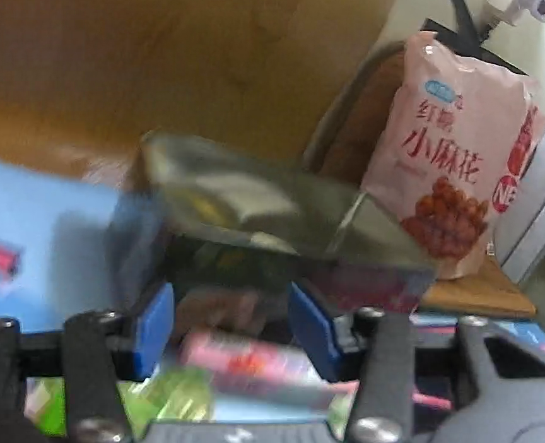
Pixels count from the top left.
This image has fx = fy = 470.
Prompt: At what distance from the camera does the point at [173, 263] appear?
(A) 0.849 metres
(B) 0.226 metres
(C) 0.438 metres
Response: (B)

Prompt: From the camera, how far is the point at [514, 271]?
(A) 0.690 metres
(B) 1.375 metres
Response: (A)

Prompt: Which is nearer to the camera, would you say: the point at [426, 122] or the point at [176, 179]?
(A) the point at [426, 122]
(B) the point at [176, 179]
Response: (B)

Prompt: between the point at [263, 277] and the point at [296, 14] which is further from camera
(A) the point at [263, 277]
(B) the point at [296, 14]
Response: (B)

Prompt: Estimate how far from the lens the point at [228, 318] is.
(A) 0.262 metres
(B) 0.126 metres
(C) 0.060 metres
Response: (A)

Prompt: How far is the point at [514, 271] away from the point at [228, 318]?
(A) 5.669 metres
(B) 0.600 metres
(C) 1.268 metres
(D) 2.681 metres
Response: (B)

